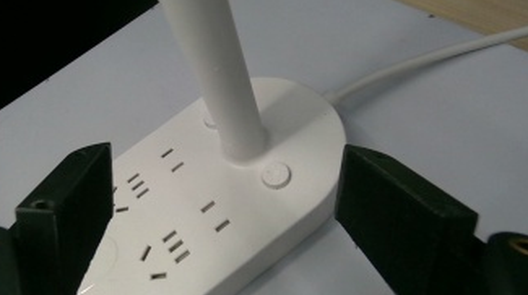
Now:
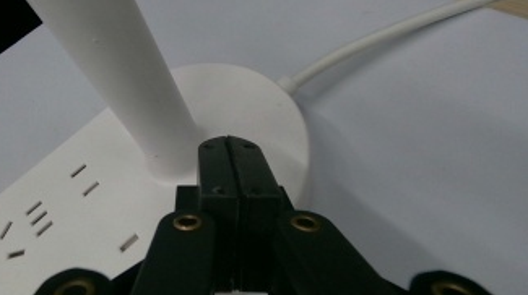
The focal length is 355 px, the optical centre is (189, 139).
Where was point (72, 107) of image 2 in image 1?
[150, 103]
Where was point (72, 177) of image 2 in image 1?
[162, 157]
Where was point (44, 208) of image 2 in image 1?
[141, 178]
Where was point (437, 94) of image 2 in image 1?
[455, 114]
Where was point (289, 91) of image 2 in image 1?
[333, 103]
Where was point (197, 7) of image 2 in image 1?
[256, 25]
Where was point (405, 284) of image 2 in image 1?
hidden
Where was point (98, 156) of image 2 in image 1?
[182, 143]
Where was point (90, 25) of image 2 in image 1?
[213, 60]
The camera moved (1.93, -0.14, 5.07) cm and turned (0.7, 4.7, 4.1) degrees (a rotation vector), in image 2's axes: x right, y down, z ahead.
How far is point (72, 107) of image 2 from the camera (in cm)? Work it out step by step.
In image 1: (150, 103)
Lens distortion: small
With the camera's turn undone = (150, 103) rotated by (-0.7, -4.7, -4.1) degrees = (118, 111)
Shift in x = 118 - 72 = 46 px
Pixels from centre = 118 - 189 = -71 px
Depth = (focal length * move right - pixels from centre * move ahead) / shift = (355 * 1.93 - (-71) * 5.07) / 46 = (685.15 - (-359.97)) / 46 = 1045.12 / 46 = 22.7 cm
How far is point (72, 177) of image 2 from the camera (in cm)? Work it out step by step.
In image 1: (162, 157)
Lens distortion: small
With the camera's turn undone = (162, 157) rotated by (-0.7, -4.7, -4.1) degrees = (134, 164)
Shift in x = 134 - 72 = 62 px
Pixels from centre = 134 - 189 = -55 px
Depth = (focal length * move right - pixels from centre * move ahead) / shift = (355 * 1.93 - (-55) * 5.07) / 62 = (685.15 - (-278.85)) / 62 = 964 / 62 = 15.5 cm
